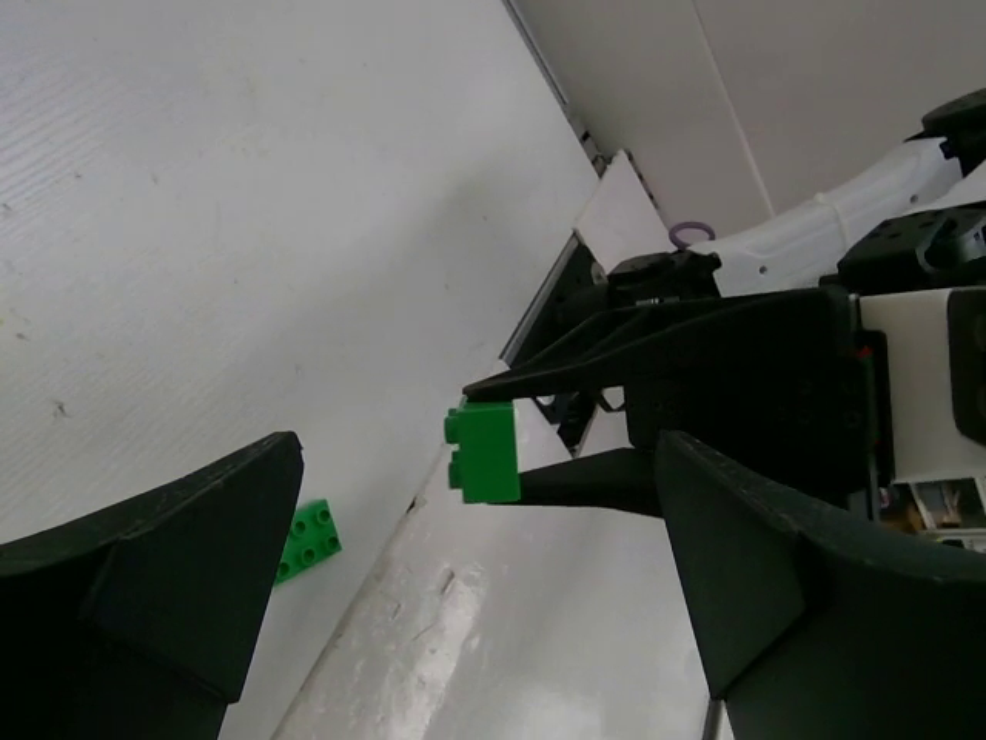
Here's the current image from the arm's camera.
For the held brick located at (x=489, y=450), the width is 2 centimeters.
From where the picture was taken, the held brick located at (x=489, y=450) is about 20 centimeters away.
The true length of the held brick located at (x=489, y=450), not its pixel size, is 3 centimeters.
